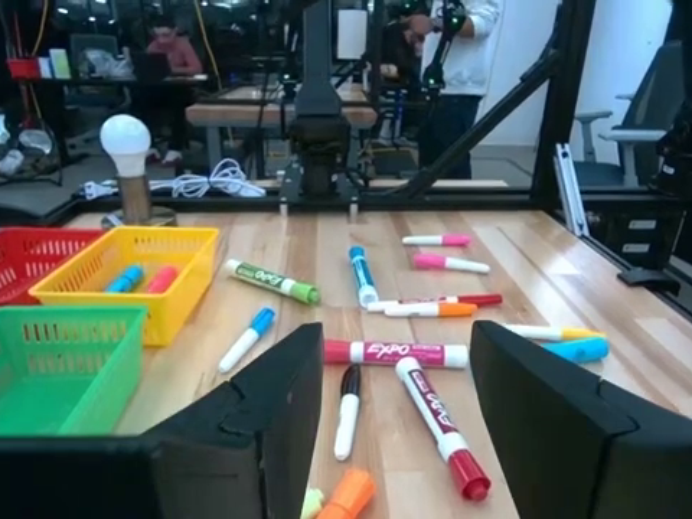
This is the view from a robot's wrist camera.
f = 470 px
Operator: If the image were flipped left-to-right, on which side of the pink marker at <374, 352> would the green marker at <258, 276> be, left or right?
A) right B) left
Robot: A
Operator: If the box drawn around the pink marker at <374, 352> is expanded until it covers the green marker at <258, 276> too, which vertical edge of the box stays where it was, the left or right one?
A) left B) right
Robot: B
